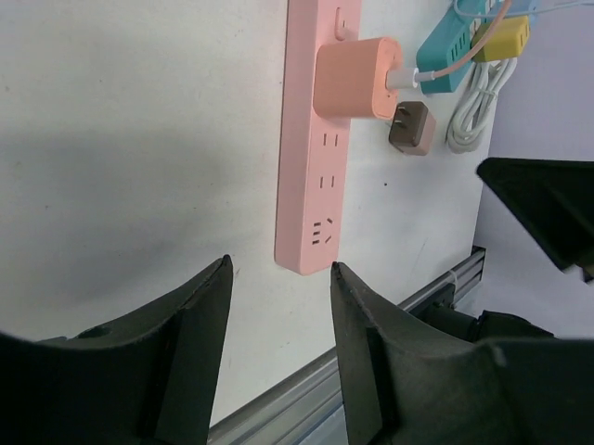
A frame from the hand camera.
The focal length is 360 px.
> Are the jaws nearer the pink power strip near x=316, y=140 or the yellow plug near x=505, y=37?
pink power strip
> What's the depth to the brown two-pin plug near x=413, y=127? (Unit: mm) Just the number.
339
> Tell the distance of the fingers tips to the peach-pink plug block. (Unit: mm) Just the number.
117
> Is the teal power strip near x=455, y=46 to your left, gripper-wise?
No
